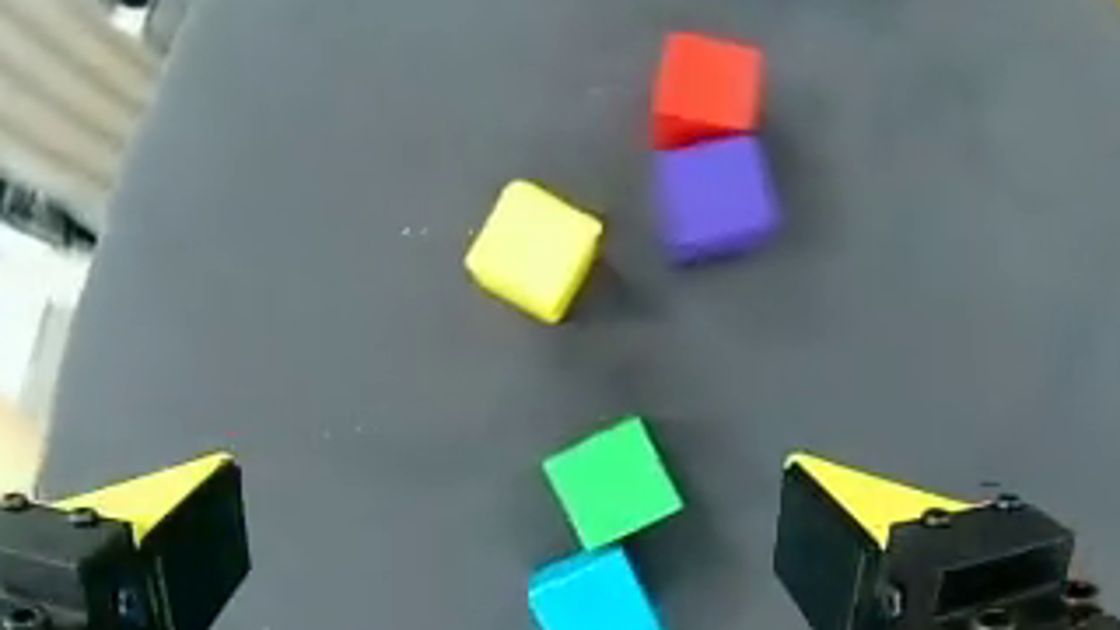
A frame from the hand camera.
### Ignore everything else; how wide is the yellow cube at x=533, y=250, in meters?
0.032

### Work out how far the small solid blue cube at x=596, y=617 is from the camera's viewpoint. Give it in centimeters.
18.6

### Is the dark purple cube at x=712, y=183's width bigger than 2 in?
No.

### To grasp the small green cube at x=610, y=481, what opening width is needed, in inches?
1.2

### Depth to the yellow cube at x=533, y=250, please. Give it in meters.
0.218

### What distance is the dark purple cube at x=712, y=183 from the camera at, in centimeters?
22.1

